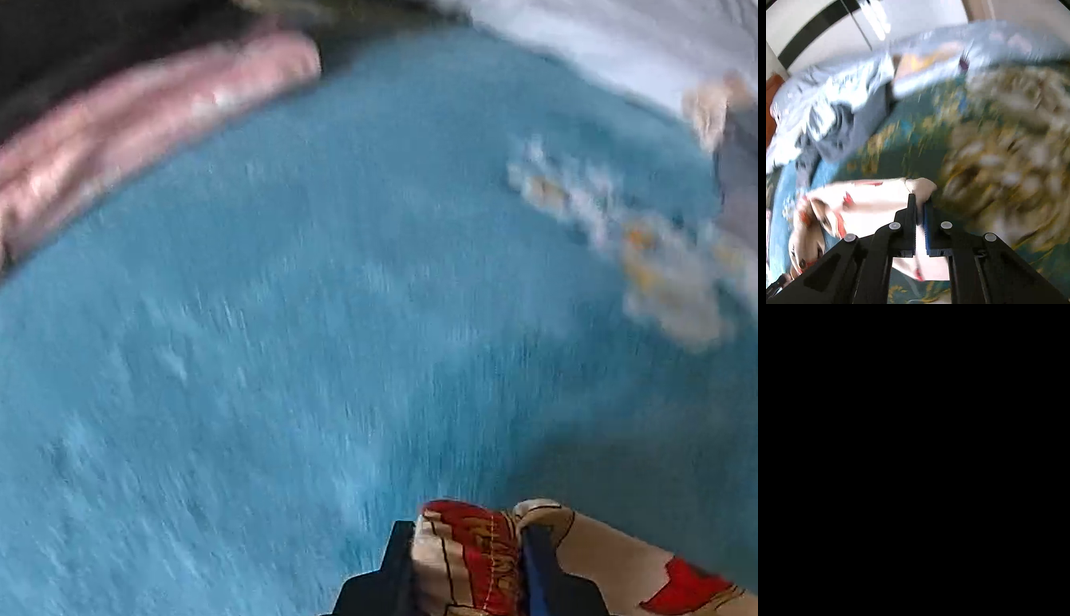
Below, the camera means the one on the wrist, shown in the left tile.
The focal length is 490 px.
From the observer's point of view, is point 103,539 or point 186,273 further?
point 186,273

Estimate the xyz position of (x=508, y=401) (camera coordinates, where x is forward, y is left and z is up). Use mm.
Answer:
(187, -51, -36)

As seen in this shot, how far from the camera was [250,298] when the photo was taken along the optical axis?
20.9cm

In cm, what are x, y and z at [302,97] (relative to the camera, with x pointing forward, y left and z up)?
(34.0, 6.0, 15.7)

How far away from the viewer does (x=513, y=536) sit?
0.324ft

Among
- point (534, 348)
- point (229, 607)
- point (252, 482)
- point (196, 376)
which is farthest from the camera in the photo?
point (534, 348)

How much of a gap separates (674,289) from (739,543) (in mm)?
151

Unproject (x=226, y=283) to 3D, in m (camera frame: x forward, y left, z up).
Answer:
(0.214, 0.068, 0.013)

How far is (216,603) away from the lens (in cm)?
12.7

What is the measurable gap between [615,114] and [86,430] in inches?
18.36

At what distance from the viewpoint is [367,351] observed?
0.196 meters

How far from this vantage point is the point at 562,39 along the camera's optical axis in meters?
0.445

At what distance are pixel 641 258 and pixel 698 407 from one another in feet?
0.338

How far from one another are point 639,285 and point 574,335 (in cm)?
6.8

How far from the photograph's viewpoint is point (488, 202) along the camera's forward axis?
10.86 inches

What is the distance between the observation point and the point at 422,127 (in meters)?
0.324

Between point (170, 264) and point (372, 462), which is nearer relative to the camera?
point (372, 462)

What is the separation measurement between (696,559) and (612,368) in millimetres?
93

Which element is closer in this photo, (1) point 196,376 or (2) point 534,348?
(1) point 196,376

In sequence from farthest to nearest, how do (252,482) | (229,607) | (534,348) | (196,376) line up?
(534,348), (196,376), (252,482), (229,607)

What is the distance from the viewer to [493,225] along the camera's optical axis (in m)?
0.261

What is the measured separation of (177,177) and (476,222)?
0.565ft

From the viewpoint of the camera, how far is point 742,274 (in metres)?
0.269
